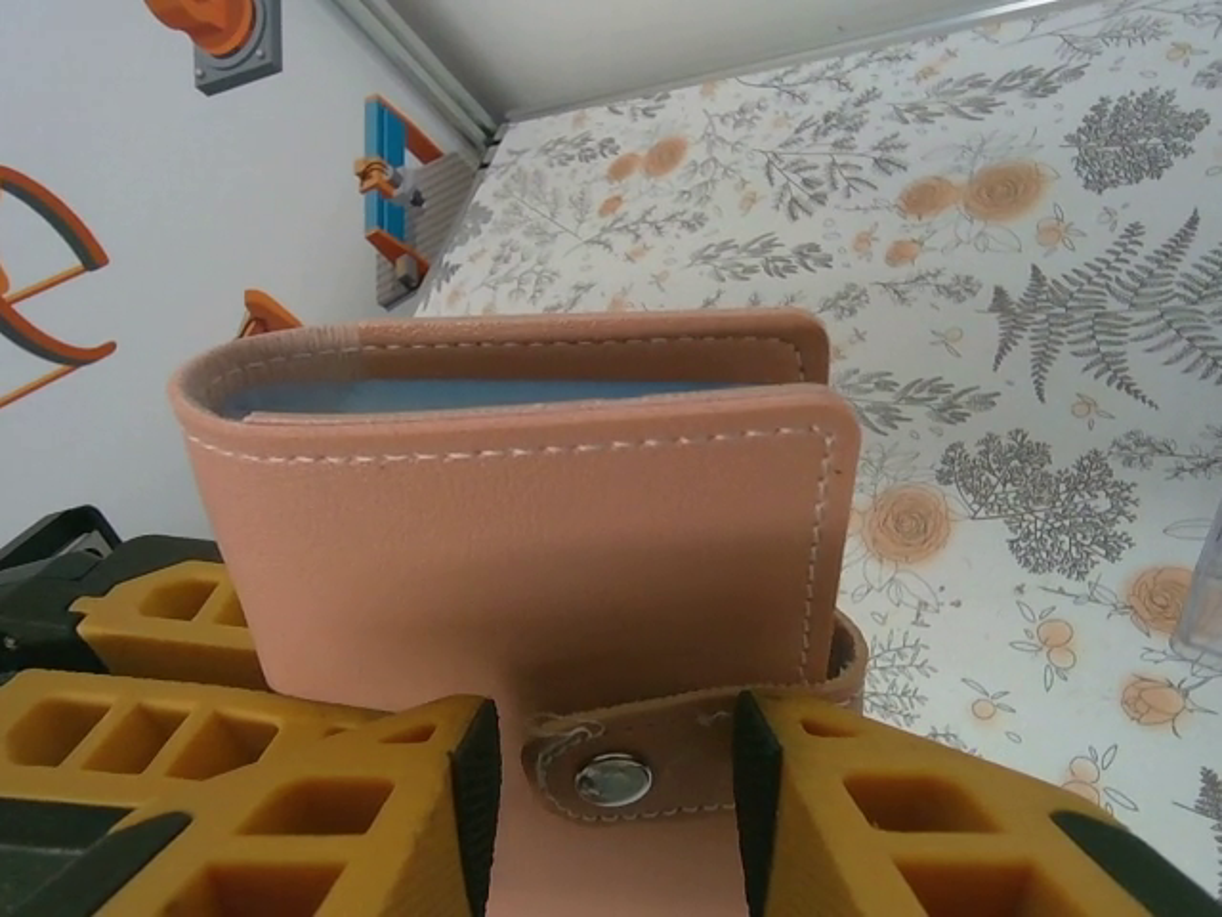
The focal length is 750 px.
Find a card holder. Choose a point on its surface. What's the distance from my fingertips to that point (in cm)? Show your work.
Where the fingertips would meet: at (617, 731), depth ≈ 9.4 cm
Card holder: at (583, 535), depth ≈ 7.8 cm
Ahead = object depth - fingertip depth = 7.8 - 9.4 = -1.6 cm
Right of the fingertips ≈ -0.4 cm
Down from the fingertips ≈ -2.6 cm
Straight-line distance = √(ahead² + right² + down²) = √((-1.6)² + (-0.4)² + (-2.6)²) = 3.1 cm
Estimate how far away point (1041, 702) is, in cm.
29.9
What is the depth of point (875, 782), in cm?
7.1
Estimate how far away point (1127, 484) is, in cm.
31.3
